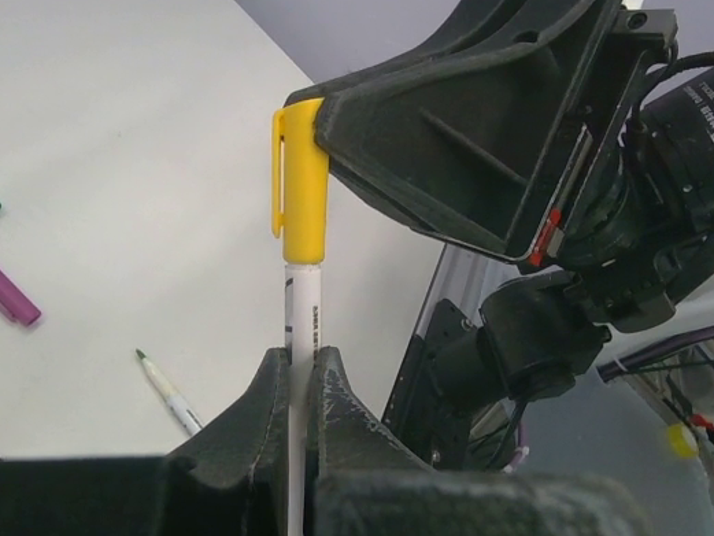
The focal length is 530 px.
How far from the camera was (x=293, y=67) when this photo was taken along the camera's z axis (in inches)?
24.46

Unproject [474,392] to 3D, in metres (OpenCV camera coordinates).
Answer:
(0.099, 0.105, 0.450)

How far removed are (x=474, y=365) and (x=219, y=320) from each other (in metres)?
0.21

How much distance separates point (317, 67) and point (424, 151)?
55.8 cm

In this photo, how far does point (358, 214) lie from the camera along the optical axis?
0.56 meters

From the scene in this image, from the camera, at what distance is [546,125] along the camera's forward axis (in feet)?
0.57

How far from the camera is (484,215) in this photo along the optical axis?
0.17m

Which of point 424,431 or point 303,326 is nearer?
point 303,326

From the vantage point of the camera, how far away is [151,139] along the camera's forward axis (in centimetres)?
41.4

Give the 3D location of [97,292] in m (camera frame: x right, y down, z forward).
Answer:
(-0.159, 0.015, 0.320)

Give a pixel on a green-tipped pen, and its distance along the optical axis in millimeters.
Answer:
(169, 395), 313 millimeters

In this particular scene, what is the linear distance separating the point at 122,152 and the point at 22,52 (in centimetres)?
9.8

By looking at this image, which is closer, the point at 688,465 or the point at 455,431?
the point at 455,431

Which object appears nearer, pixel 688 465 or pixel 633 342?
pixel 633 342

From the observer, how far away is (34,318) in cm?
28.1

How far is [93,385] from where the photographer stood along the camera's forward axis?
11.43 inches

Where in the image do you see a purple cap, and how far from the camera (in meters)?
[6, 289], 0.276 meters

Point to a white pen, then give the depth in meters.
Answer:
(304,314), 0.134 meters

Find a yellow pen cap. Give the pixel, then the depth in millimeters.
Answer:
(302, 196), 130 millimeters

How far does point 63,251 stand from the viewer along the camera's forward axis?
318mm

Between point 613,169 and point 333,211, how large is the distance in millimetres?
337
